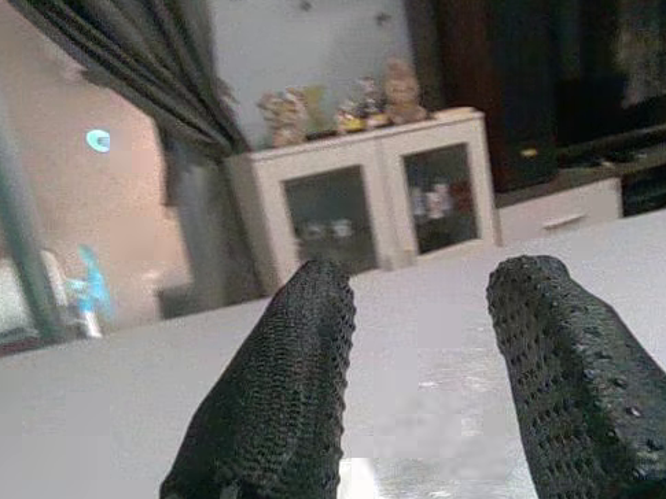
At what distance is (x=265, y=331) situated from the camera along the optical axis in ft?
0.24

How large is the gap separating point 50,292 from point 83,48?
634 mm

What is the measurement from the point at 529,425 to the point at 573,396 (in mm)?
17

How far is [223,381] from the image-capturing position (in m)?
0.07

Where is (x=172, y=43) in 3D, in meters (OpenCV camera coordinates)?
(-0.406, -0.526, 1.429)

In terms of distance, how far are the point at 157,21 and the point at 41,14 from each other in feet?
0.82

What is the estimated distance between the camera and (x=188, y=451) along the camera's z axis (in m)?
0.06

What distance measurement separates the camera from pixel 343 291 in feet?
0.32

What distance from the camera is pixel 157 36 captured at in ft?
4.66

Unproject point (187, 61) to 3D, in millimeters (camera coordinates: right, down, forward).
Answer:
(-372, -487, 1446)

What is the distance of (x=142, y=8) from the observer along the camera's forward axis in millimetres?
1398

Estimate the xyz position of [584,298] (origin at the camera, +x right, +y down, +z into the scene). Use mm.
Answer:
(36, 7, 76)

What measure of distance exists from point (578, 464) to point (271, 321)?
42 millimetres

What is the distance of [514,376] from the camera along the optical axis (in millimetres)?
88

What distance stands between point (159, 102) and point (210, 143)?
0.543 ft

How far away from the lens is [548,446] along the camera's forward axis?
0.07 meters

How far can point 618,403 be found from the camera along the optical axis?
0.195ft
